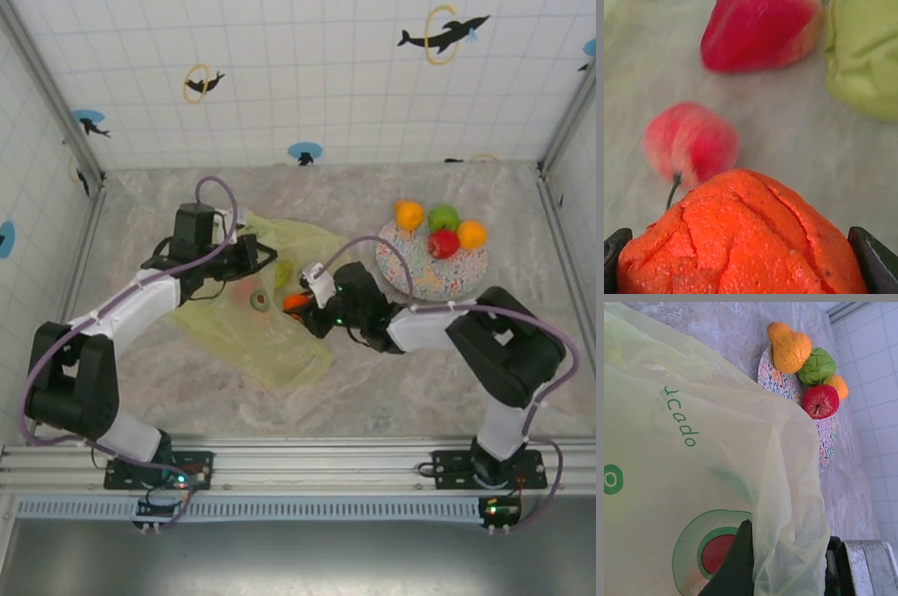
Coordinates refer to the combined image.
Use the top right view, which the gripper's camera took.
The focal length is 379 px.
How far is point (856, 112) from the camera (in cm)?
18.9
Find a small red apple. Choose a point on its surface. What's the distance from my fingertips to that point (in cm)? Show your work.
Where the fingertips would meet: at (741, 249), depth ≈ 9.5 cm
Small red apple: at (691, 141), depth ≈ 16.3 cm
Forward = object depth − fingertip depth = 16.3 − 9.5 = 6.8 cm
Right of the fingertips ≈ -2.0 cm
Down from the fingertips ≈ -2.2 cm
Distance = √(forward² + right² + down²) = √(6.8² + (-2.0)² + (-2.2)²) = 7.4 cm
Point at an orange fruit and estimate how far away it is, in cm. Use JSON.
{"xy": [744, 260], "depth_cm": 7.4}
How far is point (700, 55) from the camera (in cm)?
22.1
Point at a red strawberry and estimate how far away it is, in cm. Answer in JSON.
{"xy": [763, 15], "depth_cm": 18.6}
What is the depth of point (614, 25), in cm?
27.9
